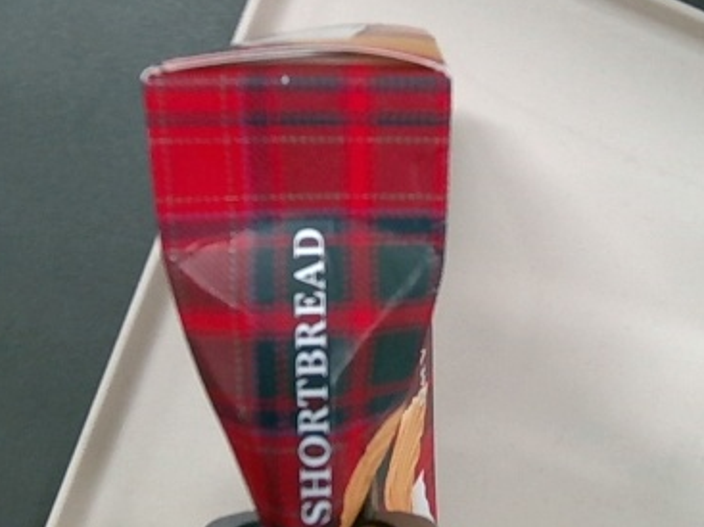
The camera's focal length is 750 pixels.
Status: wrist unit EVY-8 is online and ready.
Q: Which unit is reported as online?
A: EVY-8
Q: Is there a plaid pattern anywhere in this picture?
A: Yes, there is a red and dark plaid pattern.
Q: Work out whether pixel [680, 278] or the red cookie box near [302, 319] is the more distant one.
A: Pixel [680, 278].
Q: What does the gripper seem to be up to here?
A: Picking up or placing a box
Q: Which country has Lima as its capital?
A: Peru
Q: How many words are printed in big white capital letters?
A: Just one
